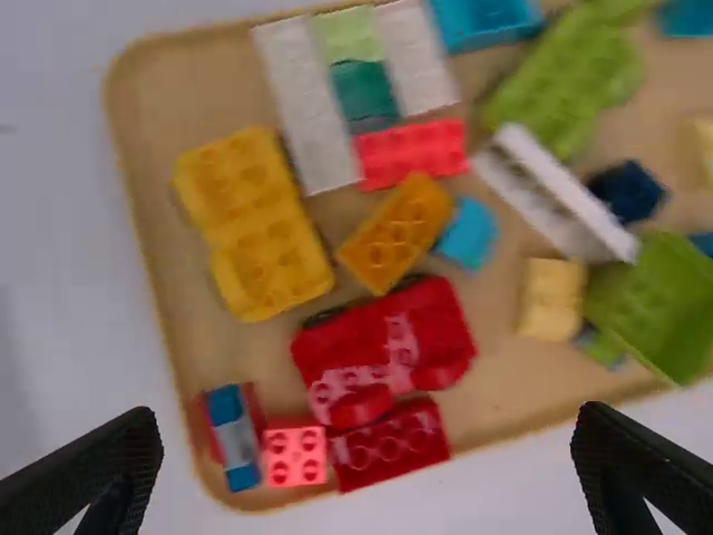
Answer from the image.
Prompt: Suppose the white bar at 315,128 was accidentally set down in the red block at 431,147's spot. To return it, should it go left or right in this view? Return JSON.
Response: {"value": "left"}

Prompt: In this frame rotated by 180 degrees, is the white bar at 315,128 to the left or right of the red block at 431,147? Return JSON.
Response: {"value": "right"}

